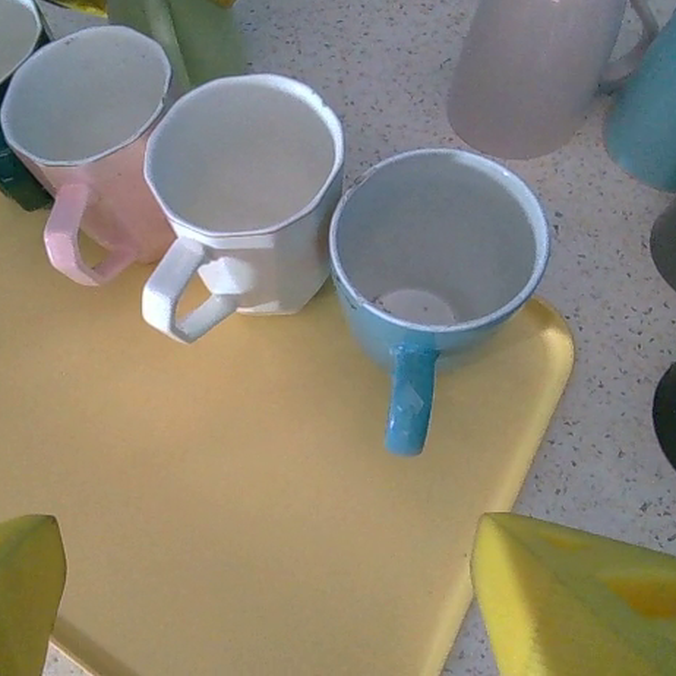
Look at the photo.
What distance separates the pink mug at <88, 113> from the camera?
roughly 0.286 metres
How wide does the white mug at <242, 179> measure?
roughly 0.070 metres
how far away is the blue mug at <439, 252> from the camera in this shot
roughly 0.274 metres
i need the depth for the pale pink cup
roughly 0.292 metres
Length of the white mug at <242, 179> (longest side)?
roughly 0.112 metres
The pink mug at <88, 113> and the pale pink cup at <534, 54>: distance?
roughly 0.230 metres
